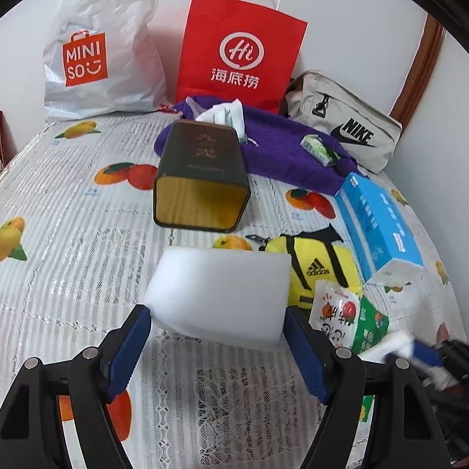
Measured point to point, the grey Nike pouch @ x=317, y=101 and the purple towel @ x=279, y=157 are 29 centimetres apart.
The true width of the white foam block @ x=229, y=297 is 5 centimetres.
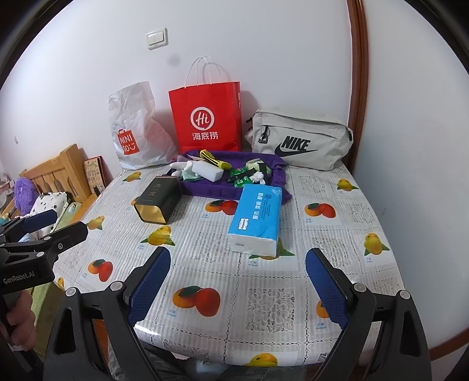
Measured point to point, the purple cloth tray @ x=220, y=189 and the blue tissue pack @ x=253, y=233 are 19 centimetres apart.
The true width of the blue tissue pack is 9 centimetres.
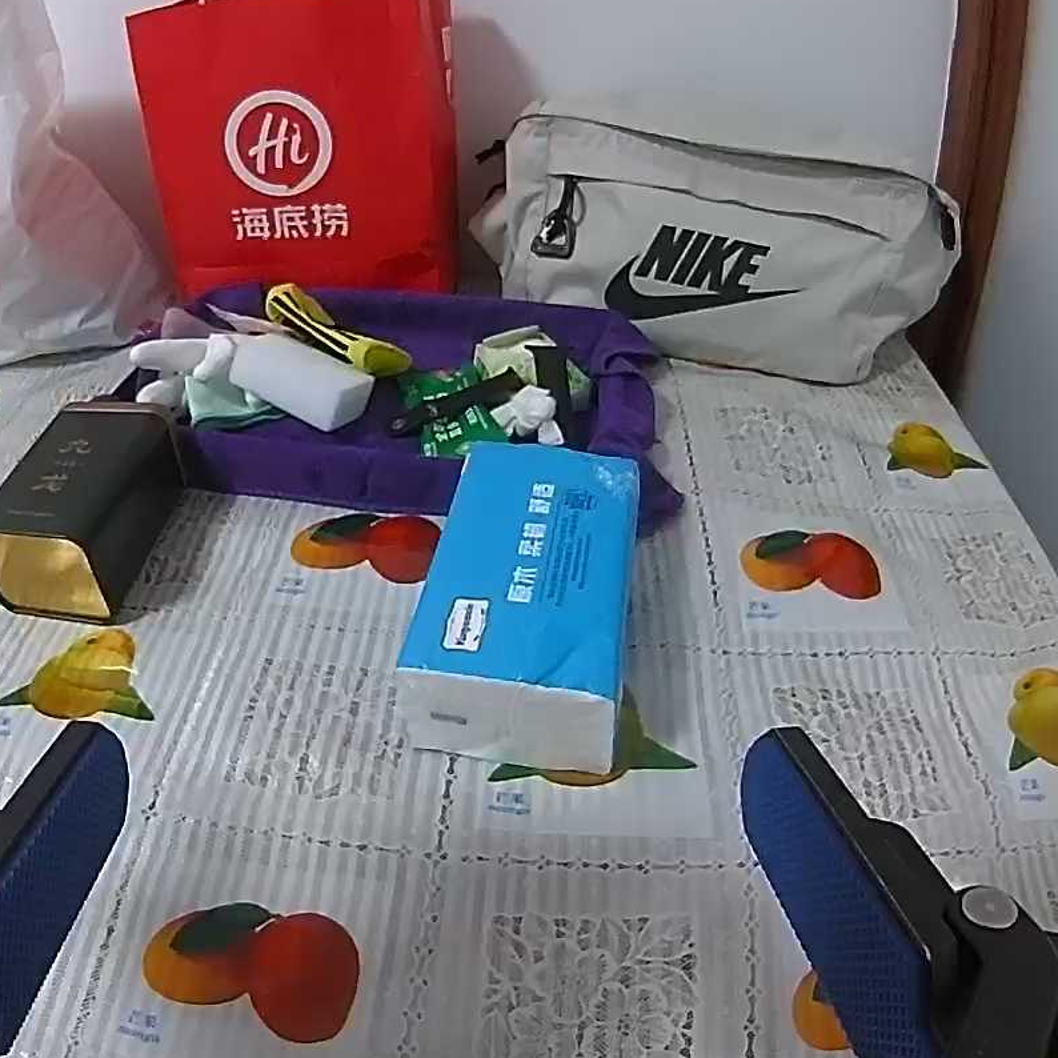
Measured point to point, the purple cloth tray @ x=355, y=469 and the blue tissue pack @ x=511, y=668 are 19 centimetres apart.
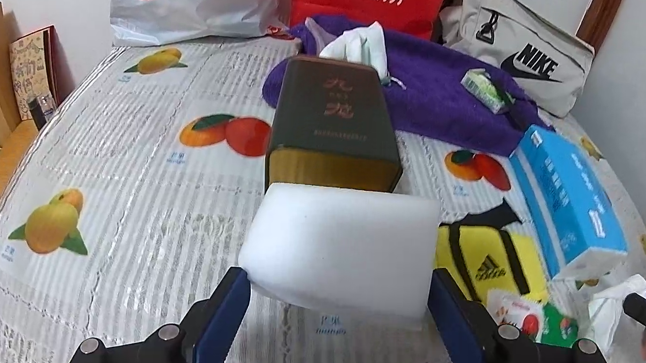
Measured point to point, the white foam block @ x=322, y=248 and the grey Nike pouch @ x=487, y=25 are 49 centimetres apart.
